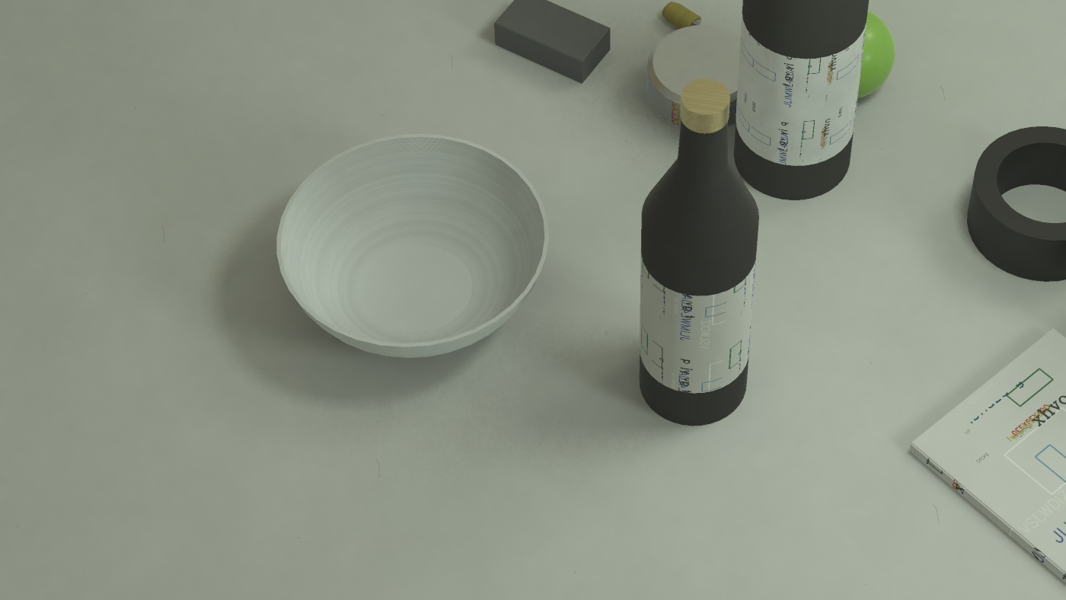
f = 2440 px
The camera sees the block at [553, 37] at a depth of 1.90 m.
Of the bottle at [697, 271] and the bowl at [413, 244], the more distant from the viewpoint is the bowl.
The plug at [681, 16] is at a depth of 1.92 m.
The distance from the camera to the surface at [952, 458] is 1.67 m.
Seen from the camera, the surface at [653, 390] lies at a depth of 1.69 m.
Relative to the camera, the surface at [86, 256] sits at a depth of 1.81 m.
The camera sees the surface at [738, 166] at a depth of 1.84 m.
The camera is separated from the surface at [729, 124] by 1.87 m.
